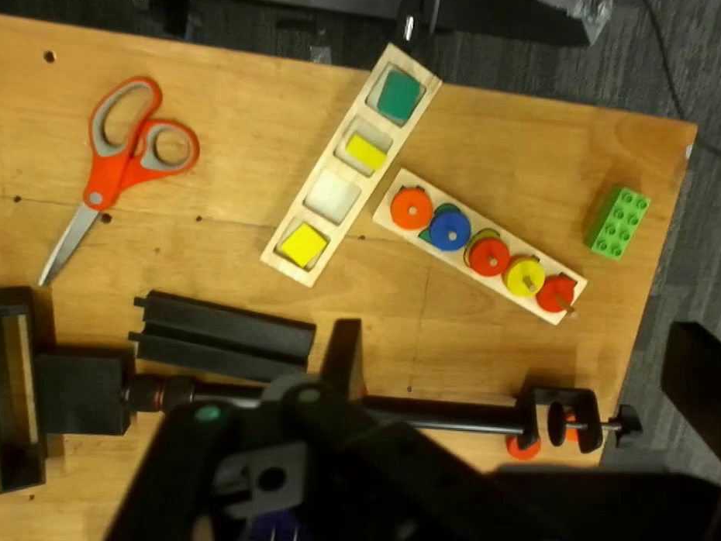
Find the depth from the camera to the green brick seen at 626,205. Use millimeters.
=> 520 mm
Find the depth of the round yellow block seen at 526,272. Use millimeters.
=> 525 mm
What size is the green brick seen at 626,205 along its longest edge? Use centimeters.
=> 6 cm
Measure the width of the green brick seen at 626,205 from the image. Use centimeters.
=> 4 cm
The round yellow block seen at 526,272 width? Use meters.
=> 0.04 m
